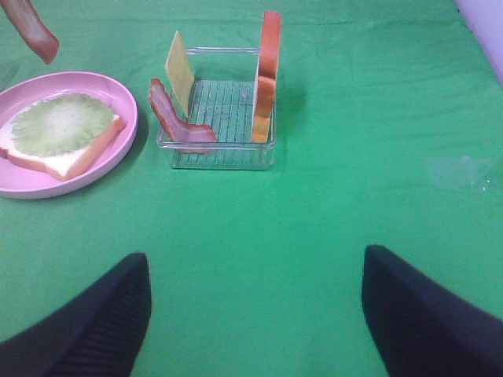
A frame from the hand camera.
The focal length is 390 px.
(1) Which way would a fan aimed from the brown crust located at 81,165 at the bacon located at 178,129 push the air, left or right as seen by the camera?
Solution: Right.
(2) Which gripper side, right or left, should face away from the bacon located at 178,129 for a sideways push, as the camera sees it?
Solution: Right.
